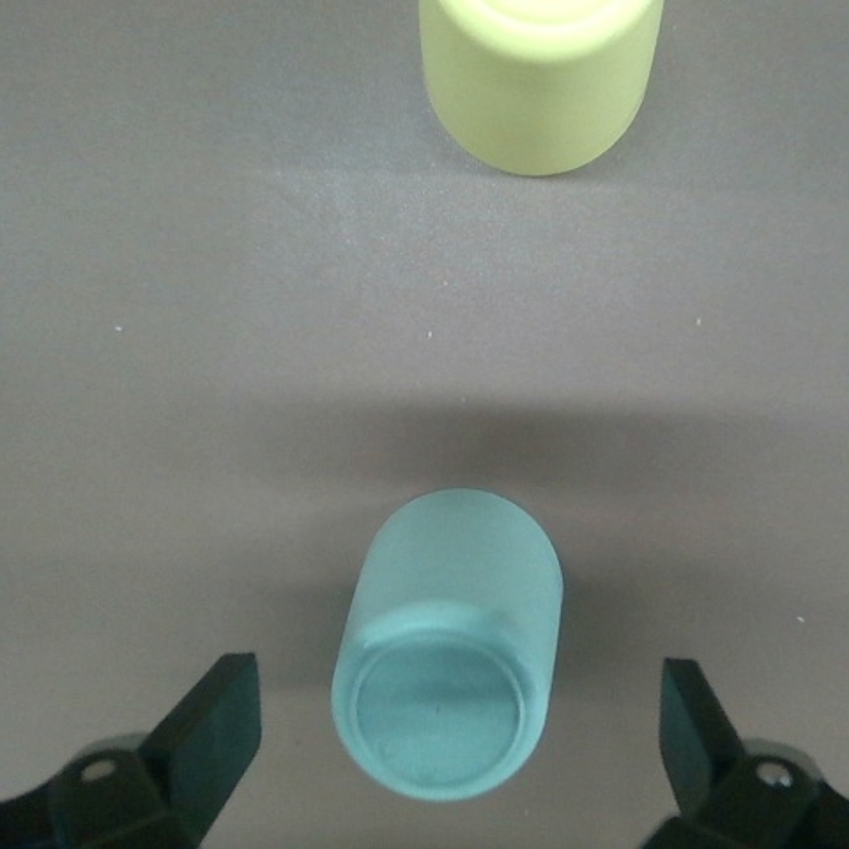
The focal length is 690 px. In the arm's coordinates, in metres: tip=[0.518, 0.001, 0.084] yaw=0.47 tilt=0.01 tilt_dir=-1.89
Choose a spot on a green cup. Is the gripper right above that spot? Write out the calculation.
Green cup: pixel (450, 673)
Spot straight below the gripper: (469, 660)
Gap right in the image ~ -0.005 m
Gap up in the image ~ -0.004 m
Image right, in the arm's axes = (cos(yaw), sin(yaw)) = (cos(0.47), sin(0.47)) = (0.892, 0.453)
Image up, in the arm's axes = (-sin(yaw), cos(yaw)) = (-0.453, 0.892)
Move = gap right * image right + gap up * image up = -0.005 * (0.892, 0.453) + (-0.004) * (-0.453, 0.892) = (-0.003, -0.006) m
Target = tip + move = (0.518, 0.001) + (-0.003, -0.006) = (0.515, -0.005) m
Distance to move = sqrt((-0.003)**2 + (-0.006)**2) = 0.007 m
Lined up (within 0.02 m)? 0.007 < 0.02, so yes
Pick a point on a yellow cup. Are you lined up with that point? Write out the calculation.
Yellow cup: pixel (540, 80)
Spot straight below the gripper: (469, 660)
Gap right in the image ~ 0.019 m
Gap up in the image ~ 0.142 m
Image right, in the arm's axes = (cos(yaw), sin(yaw)) = (cos(0.47), sin(0.47)) = (0.892, 0.453)
Image up, in the arm's axes = (-sin(yaw), cos(yaw)) = (-0.453, 0.892)
Move = gap right * image right + gap up * image up = 0.019 * (0.892, 0.453) + 0.142 * (-0.453, 0.892) = (-0.047, 0.135) m
Target = tip + move = (0.518, 0.001) + (-0.047, 0.135) = (0.471, 0.136) m
Distance to move = sqrt((-0.047)**2 + 0.135**2) = 0.143 m
Lined up (within 0.02 m)? 0.143 >= 0.02, so no
